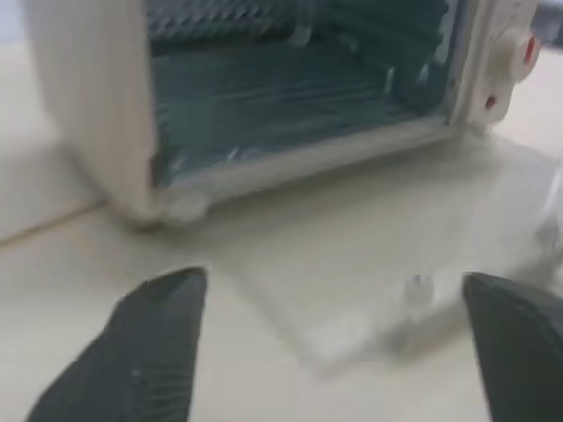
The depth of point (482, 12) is 35.3 centimeters.
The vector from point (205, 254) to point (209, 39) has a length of 26.0 centimeters.
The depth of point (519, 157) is 40.0 centimeters.
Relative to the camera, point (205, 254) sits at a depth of 28.0 centimeters.
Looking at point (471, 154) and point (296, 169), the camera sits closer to point (296, 169).
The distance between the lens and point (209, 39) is 47.5 centimeters.
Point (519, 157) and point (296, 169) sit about 19.9 centimeters from each other.
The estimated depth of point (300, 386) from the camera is 20.9 centimeters.
